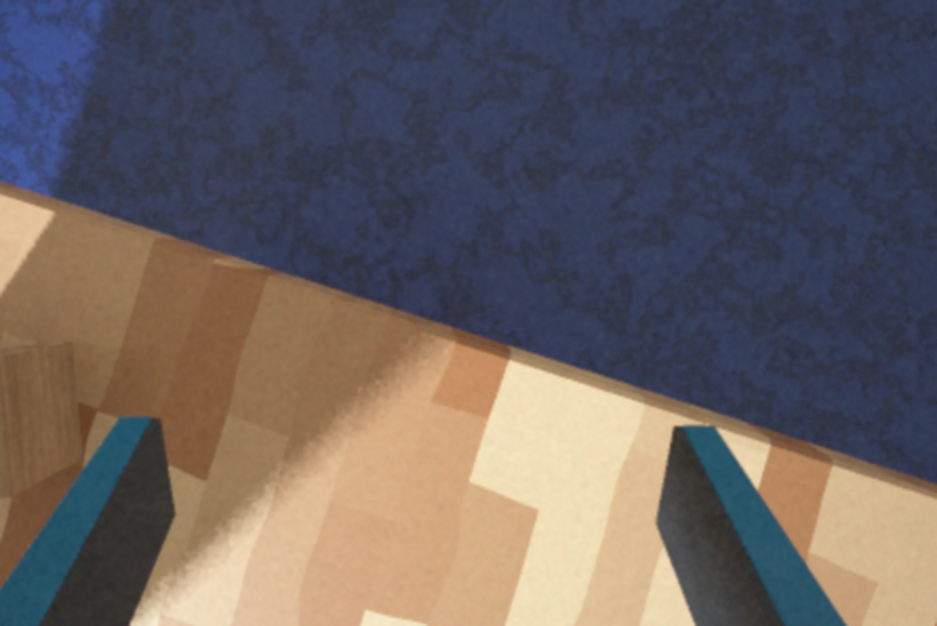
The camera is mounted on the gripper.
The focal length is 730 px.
Between the spot at pixel (889, 513) and the spot at pixel (390, 338), the end-of-arm tool is nearest to the spot at pixel (390, 338).
Compared with the jaws, the spot at pixel (521, 397) is off to the right.
In the gripper's forward direction, the gap from the tips to the spot at pixel (521, 397) measures 4.8 in.
